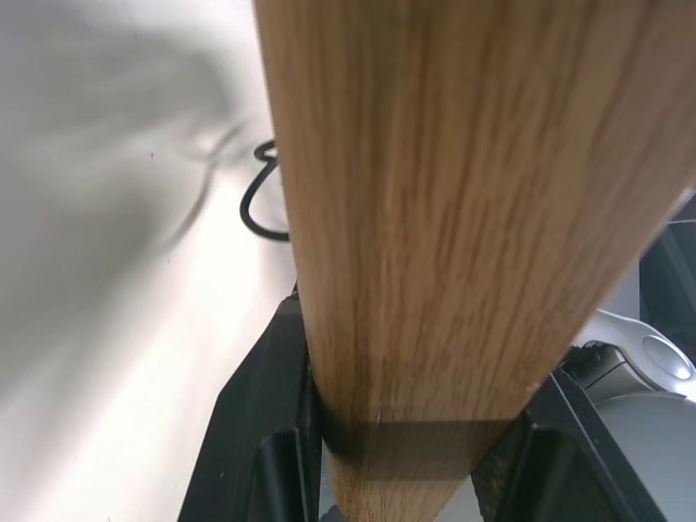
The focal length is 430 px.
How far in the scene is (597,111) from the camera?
0.134ft

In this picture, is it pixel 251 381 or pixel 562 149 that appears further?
pixel 251 381

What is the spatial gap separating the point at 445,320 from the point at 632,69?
1.22 inches

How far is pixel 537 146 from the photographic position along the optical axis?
0.042m

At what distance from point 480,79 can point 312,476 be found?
56 millimetres

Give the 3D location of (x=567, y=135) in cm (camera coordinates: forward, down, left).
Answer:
(4.2, -1.3, -2.2)

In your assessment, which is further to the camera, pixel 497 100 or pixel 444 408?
pixel 444 408

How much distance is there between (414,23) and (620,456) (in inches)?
2.49

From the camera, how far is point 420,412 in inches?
2.35

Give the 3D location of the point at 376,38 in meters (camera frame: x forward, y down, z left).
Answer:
(0.038, -0.020, -0.003)

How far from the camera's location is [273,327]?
7.5 cm

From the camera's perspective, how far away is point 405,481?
74 millimetres

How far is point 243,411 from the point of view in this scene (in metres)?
0.061

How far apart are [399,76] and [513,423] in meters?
0.050

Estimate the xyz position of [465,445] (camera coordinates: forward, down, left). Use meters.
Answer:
(0.065, 0.028, -0.018)

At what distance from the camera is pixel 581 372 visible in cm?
23.3

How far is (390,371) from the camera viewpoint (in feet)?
0.183

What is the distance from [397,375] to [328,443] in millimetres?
24

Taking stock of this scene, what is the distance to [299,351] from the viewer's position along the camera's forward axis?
69 millimetres

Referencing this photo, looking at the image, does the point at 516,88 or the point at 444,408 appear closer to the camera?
the point at 516,88

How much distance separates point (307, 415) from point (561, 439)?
0.117 ft
